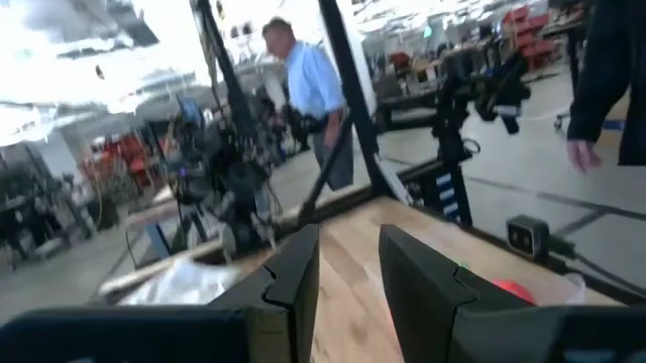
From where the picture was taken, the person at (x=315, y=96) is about 190.7 cm away.
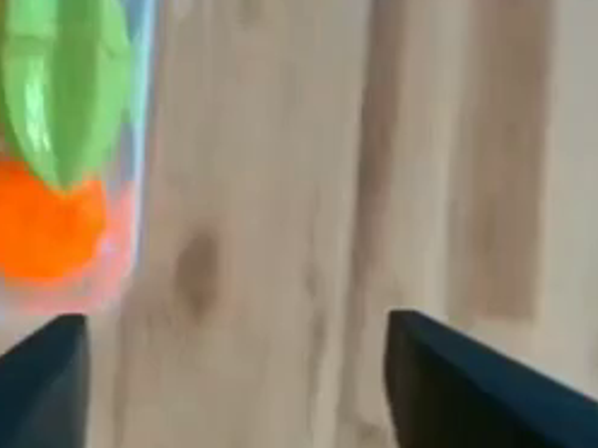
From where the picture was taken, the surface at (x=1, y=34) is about 24.8 cm away.
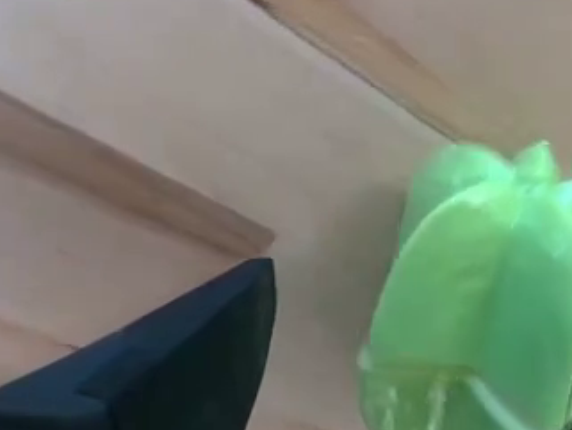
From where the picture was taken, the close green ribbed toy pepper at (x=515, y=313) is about 8.9 cm away.
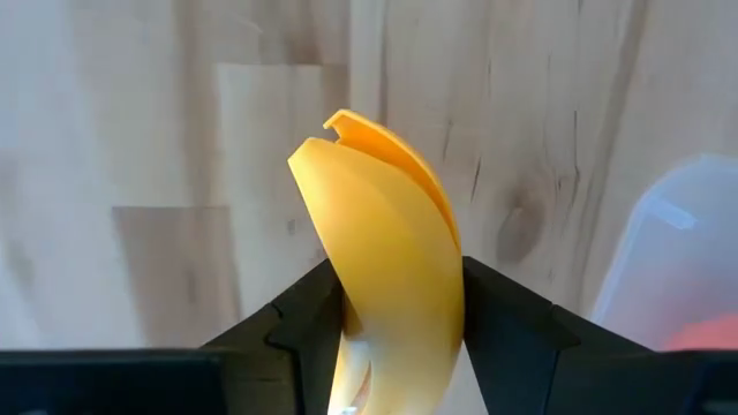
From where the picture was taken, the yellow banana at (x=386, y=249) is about 8.5 cm away.
